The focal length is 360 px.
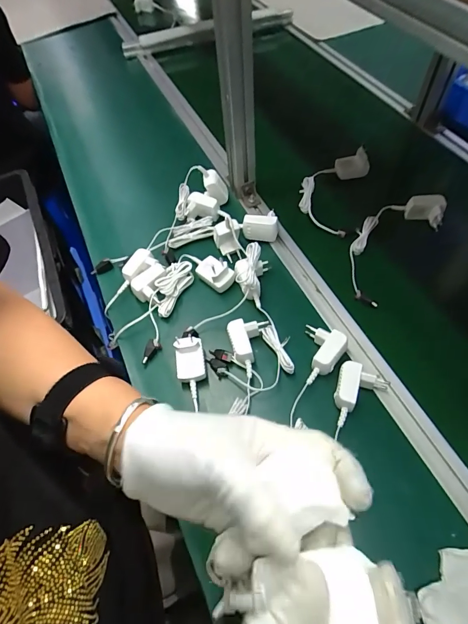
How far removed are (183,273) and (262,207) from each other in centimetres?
22.0

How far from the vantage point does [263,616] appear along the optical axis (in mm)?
152

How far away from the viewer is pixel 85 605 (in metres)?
0.207

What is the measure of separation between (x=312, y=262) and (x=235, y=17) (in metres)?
0.454

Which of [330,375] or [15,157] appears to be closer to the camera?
[330,375]

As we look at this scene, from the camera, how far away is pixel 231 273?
0.582 metres

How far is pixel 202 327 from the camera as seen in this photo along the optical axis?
1.808 feet

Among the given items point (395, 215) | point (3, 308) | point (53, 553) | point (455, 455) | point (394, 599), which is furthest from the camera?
point (395, 215)

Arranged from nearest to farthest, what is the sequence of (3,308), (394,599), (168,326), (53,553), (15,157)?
(394,599) → (53,553) → (3,308) → (168,326) → (15,157)

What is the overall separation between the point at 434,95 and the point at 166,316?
745mm

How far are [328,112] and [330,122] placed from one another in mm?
57

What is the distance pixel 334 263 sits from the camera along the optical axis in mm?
622

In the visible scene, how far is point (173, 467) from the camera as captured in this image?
19.2cm

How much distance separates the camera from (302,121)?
4.688 ft

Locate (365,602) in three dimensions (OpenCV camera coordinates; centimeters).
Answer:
(5.7, 12.7, 15.9)

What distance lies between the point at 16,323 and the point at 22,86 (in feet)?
3.497

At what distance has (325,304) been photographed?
0.578 m

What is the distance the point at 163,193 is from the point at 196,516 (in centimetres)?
101.4

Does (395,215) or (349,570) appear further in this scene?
(395,215)

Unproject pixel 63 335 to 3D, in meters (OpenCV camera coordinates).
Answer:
(-0.143, 0.019, 0.304)

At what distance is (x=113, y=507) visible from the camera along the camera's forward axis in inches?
14.59

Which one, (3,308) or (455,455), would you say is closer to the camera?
(3,308)

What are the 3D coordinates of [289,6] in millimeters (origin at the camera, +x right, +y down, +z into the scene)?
(156, -863, 1024)
